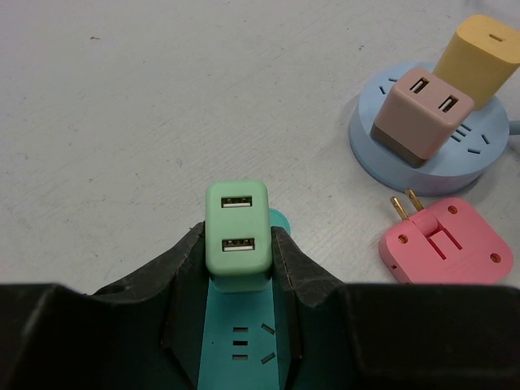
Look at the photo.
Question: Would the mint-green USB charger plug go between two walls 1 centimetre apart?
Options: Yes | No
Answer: No

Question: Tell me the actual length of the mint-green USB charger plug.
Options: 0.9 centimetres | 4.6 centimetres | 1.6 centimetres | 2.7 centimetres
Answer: 4.6 centimetres

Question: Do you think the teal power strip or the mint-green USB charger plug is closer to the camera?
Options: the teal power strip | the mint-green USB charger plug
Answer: the mint-green USB charger plug

